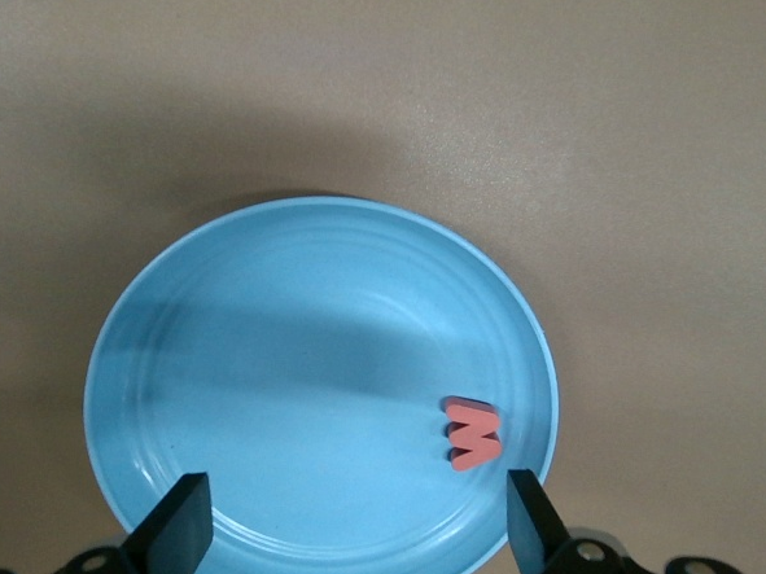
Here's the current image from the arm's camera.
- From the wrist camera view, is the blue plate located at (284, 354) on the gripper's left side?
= yes
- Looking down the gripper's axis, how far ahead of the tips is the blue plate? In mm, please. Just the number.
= 64
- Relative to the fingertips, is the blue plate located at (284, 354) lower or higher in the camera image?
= higher
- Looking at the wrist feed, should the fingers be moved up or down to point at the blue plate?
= up
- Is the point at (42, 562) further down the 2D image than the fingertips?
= yes
